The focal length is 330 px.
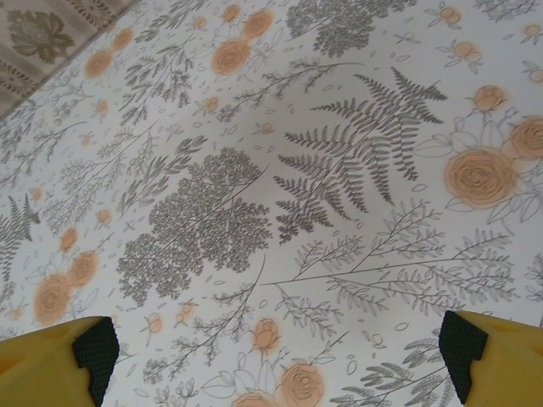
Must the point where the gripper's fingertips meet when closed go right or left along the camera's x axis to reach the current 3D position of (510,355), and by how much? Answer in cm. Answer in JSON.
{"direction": "right", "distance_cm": 4.8}

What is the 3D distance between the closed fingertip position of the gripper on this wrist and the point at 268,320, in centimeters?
14.4

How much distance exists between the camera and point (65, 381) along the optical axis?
7.4 cm

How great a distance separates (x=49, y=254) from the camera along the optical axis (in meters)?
0.32

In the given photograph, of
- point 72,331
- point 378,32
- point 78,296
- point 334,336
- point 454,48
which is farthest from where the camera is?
point 78,296

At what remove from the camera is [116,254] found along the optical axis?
0.29 m

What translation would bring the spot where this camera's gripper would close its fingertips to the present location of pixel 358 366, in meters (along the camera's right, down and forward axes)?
(0.051, 0.065, 0.109)

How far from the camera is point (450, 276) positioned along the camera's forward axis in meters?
0.20

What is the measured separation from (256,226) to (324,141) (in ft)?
0.28

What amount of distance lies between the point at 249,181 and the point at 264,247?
5.6 centimetres

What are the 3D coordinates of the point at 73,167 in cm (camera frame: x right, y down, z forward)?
(-21.2, -3.8, 34.7)

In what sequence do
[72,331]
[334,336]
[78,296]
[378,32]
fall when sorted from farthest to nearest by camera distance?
[78,296], [378,32], [334,336], [72,331]

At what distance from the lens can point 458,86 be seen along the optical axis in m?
0.23

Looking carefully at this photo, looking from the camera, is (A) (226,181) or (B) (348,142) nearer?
(B) (348,142)

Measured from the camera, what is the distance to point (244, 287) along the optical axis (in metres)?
0.24

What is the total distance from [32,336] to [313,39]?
0.949 ft

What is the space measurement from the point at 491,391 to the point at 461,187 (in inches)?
6.46

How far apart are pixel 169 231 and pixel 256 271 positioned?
0.291 ft

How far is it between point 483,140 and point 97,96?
378 millimetres

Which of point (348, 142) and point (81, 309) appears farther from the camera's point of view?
point (81, 309)

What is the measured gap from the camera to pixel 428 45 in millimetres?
250

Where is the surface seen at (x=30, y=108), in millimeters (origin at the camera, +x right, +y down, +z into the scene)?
(-304, -118, 408)

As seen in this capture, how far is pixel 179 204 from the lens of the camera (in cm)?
28.5

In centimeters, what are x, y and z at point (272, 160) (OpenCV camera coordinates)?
(-0.1, -3.4, 26.7)

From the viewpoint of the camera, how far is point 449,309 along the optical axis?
0.640 feet

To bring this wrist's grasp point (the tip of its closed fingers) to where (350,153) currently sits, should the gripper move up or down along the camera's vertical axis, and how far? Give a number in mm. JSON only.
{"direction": "up", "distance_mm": 73}

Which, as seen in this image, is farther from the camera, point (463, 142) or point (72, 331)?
point (463, 142)
